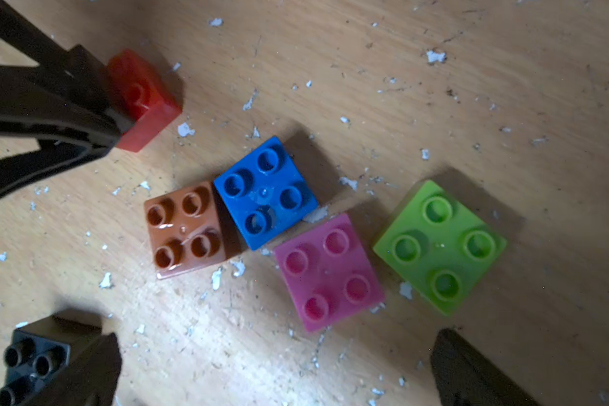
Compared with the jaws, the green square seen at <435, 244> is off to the right.
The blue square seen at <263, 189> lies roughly 53 mm from the fingertips.
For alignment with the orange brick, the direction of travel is left.
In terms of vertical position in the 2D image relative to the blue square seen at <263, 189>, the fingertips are further down.
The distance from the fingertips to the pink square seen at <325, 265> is 37 mm.
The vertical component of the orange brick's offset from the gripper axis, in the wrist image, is 5 mm up.
